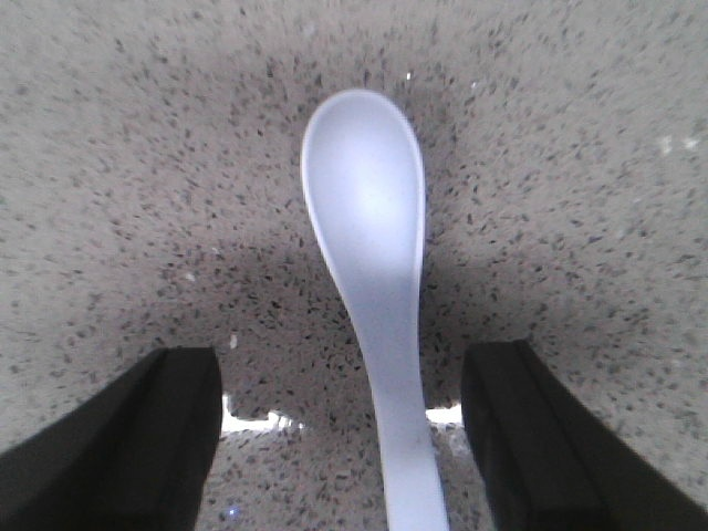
> How far away does pixel [443, 32] sit from the point where this was shot, in mm? Format: JSON
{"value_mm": 184}
> How far away does pixel [333, 106] sit from the point where this was shot, in mm? Format: JSON
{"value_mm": 165}
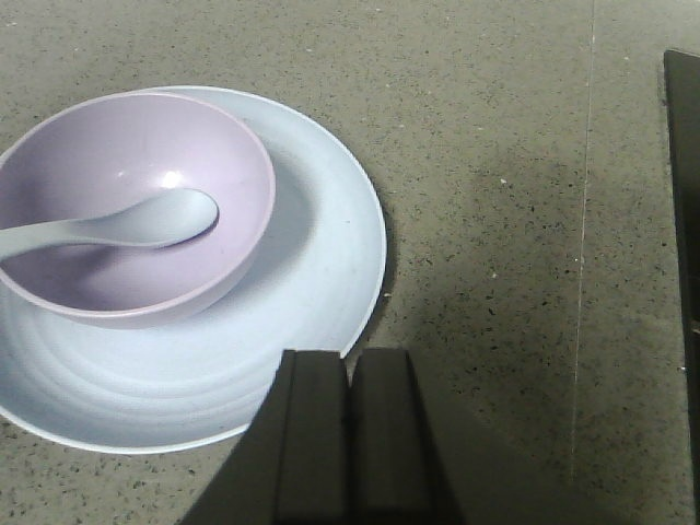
> How far away does pixel [428, 392] sit from the point where this was shot, in mm? Format: JSON
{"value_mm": 94}
> How far away does pixel [102, 416] sit from the point where this was shot, in mm? Format: JSON
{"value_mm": 242}
